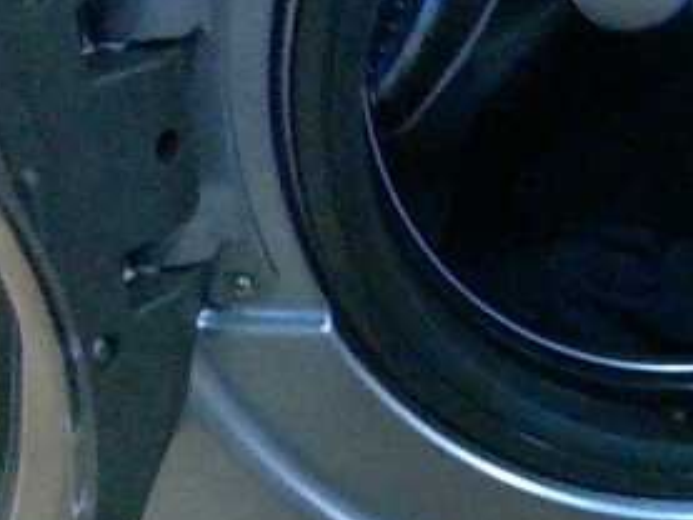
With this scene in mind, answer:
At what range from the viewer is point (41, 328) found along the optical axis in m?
0.312

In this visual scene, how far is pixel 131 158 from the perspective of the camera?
0.351 m

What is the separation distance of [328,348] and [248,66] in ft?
0.412

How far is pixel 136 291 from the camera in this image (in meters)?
0.369

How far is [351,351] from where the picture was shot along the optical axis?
0.440 meters

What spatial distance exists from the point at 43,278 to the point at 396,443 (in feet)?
0.666

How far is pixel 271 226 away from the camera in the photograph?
40.8 centimetres

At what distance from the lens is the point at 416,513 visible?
0.474 metres

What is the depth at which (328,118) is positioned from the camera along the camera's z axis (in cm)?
39.2

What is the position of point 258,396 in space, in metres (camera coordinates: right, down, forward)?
(-0.039, 0.061, 0.449)

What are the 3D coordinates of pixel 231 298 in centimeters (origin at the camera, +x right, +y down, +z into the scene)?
(-4.7, 1.7, 42.3)

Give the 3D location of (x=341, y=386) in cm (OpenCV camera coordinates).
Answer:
(-0.2, 5.7, 44.6)

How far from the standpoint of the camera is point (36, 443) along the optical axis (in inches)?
13.08

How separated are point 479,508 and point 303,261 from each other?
15.4cm

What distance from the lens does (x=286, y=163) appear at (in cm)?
39.7

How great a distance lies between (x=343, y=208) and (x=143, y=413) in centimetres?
11.4
